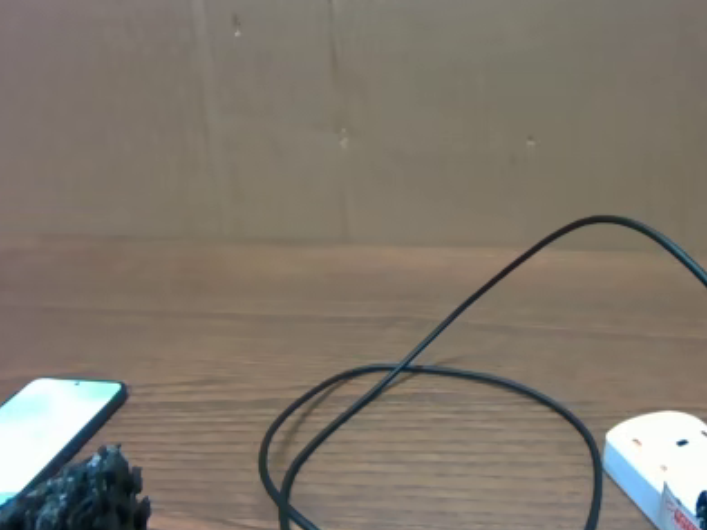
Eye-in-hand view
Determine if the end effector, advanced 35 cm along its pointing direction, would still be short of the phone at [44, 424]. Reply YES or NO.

NO.

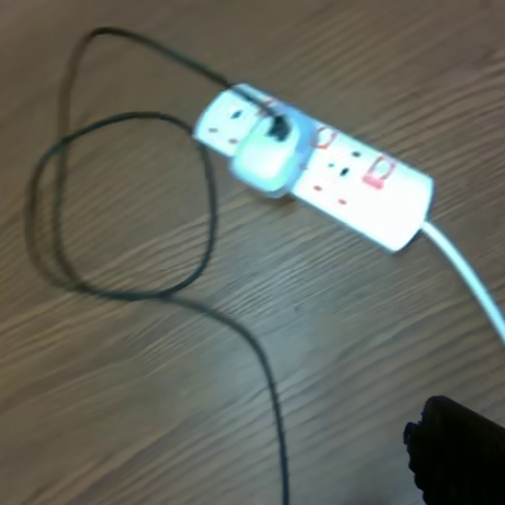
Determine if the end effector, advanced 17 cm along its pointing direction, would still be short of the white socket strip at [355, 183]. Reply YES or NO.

YES.

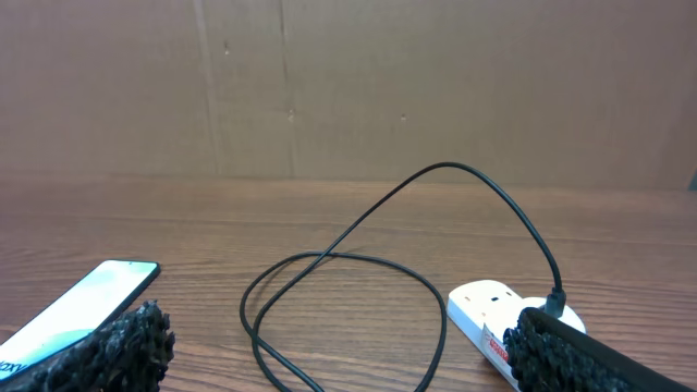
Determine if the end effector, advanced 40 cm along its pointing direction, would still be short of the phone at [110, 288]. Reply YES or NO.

NO.

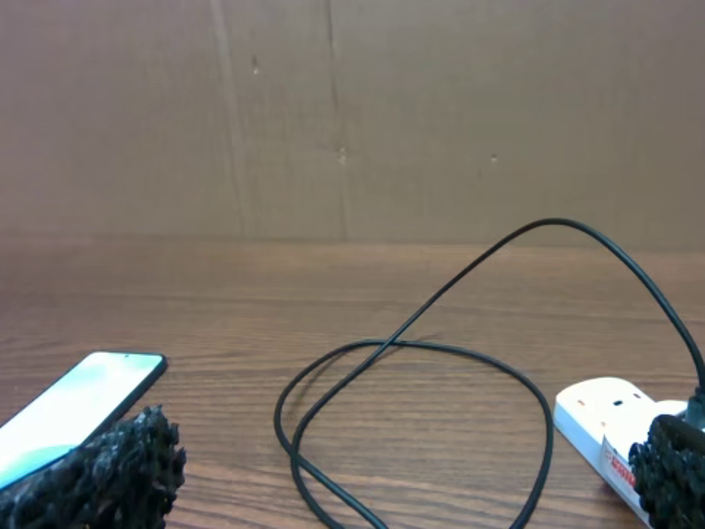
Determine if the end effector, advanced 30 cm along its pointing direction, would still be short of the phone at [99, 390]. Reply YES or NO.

NO.

